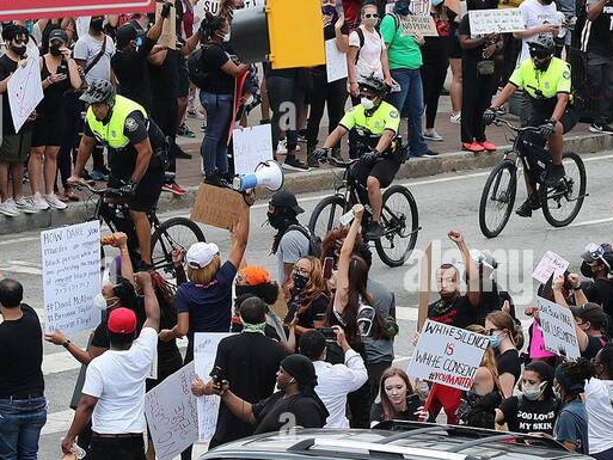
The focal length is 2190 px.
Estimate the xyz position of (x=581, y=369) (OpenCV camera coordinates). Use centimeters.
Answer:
(160, 81, 1268)

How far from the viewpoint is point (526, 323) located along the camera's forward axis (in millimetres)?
16579

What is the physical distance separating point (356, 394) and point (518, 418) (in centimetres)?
188

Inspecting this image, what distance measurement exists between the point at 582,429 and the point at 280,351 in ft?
7.83

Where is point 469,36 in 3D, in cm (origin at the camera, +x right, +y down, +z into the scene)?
(186, -221, 2507)

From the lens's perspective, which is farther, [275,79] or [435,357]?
[275,79]

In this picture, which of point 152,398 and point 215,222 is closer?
point 152,398

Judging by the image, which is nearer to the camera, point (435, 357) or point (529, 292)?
point (435, 357)

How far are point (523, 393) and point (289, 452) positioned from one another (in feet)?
7.18

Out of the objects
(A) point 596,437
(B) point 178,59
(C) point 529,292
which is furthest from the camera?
(B) point 178,59

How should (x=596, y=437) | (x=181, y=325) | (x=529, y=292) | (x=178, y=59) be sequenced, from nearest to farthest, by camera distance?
(x=596, y=437) < (x=181, y=325) < (x=529, y=292) < (x=178, y=59)

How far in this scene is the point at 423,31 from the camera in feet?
82.2

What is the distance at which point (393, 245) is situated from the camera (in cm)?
2093

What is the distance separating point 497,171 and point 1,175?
5220 millimetres

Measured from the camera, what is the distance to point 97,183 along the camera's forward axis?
2417 cm

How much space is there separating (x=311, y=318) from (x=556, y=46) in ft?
28.6

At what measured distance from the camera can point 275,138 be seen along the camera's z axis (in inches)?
973

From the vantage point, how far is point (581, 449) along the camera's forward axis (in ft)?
41.1

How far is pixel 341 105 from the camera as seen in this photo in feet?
82.5

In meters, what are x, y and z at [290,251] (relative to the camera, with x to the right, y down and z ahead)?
(-0.12, 0.17, 17.14)

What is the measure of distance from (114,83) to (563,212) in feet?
16.2

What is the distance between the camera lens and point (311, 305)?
1532 centimetres

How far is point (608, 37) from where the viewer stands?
1039 inches
